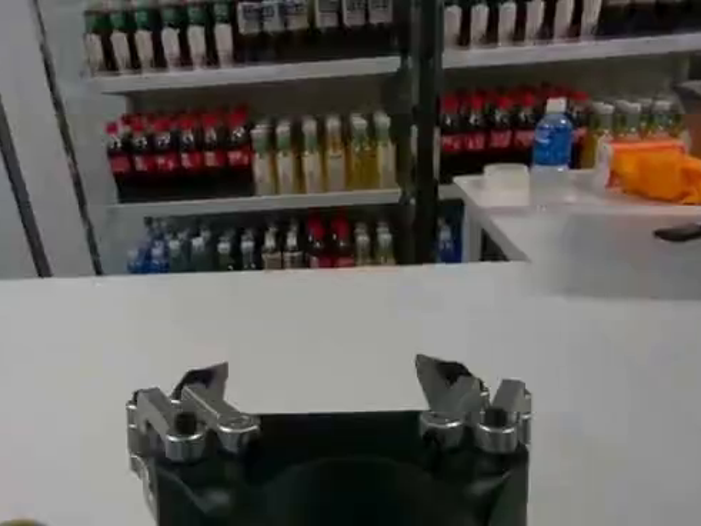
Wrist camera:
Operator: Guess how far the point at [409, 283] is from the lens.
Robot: 66.2 centimetres
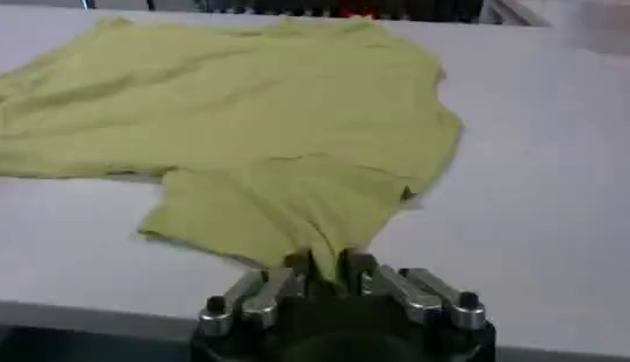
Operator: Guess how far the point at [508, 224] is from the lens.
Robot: 27.1 centimetres
